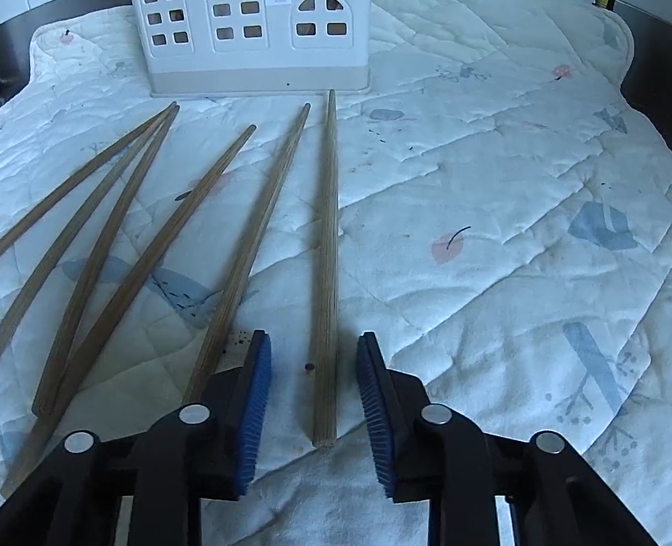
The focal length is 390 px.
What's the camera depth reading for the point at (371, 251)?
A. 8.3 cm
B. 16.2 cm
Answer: B
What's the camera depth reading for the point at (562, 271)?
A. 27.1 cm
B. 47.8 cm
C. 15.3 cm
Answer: C
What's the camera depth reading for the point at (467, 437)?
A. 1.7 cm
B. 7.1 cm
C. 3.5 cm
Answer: B
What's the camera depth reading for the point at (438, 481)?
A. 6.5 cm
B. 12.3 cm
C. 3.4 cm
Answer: A
